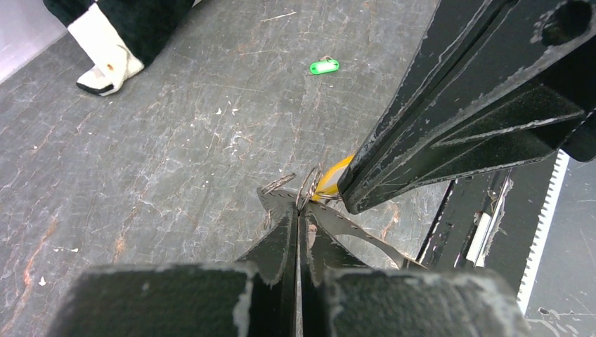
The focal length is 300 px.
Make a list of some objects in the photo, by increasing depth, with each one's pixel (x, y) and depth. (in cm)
black and white plush: [121, 38], 45.7 cm
green key tag: [329, 65], 50.4 cm

